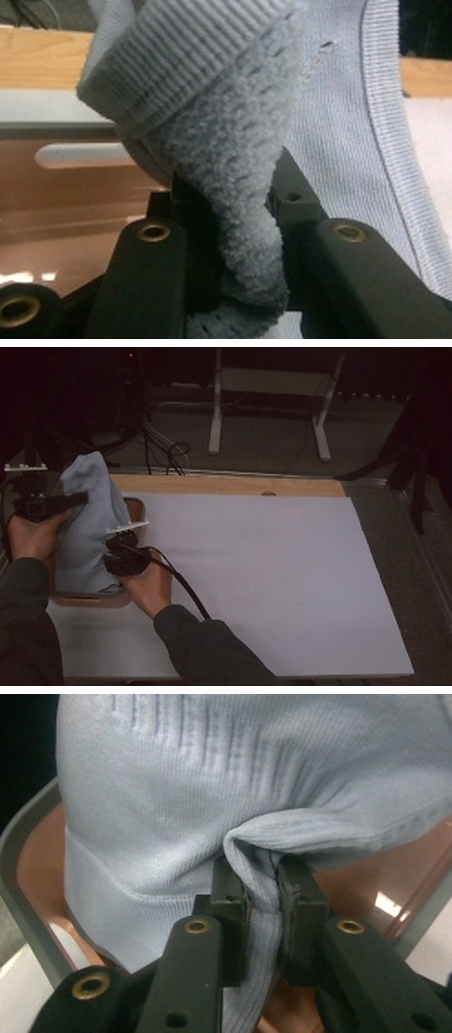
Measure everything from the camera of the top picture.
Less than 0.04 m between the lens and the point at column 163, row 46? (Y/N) N
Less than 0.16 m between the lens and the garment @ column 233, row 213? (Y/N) Y
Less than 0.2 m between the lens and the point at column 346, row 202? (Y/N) Y
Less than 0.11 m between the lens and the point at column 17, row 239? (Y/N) N
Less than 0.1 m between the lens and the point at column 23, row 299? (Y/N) Y
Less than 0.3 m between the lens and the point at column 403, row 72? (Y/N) N
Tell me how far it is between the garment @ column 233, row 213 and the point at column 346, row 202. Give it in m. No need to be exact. Best guess: 0.09 m.
